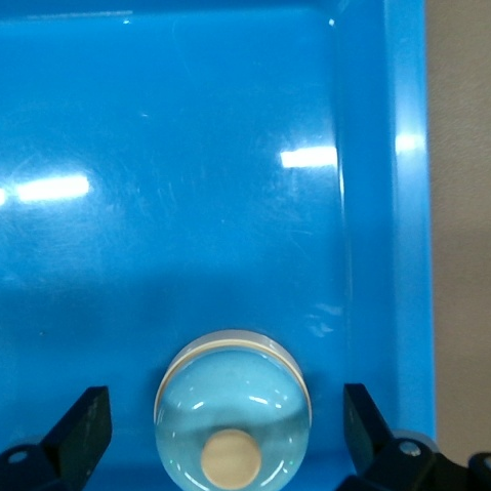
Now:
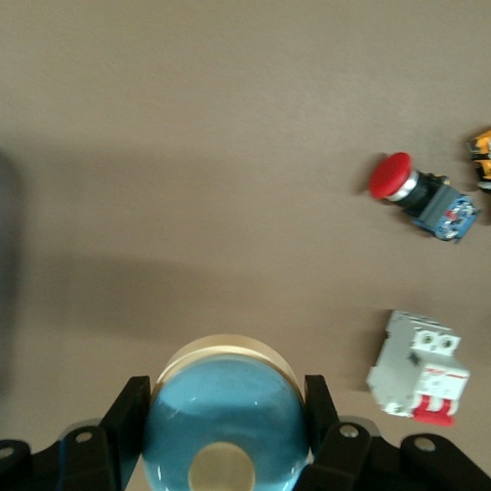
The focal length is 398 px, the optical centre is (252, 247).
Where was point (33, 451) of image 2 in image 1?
on the gripper
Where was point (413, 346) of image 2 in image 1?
out of view
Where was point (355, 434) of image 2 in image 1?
on the gripper
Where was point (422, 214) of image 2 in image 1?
out of view
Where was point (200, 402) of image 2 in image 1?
moved
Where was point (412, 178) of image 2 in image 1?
out of view
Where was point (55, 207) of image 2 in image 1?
[483, 45]
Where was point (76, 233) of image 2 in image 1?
out of view
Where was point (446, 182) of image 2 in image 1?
out of view
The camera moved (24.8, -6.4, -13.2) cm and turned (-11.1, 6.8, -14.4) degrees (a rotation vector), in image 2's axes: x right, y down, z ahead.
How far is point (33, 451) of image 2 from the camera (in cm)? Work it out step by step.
Same point in image 1: it moves with the camera, so can't triangulate
Depth by eye ≈ 34.7 cm
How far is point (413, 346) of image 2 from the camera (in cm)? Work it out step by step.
Same point in image 1: out of view, so can't triangulate
Depth by eye ≈ 30.4 cm
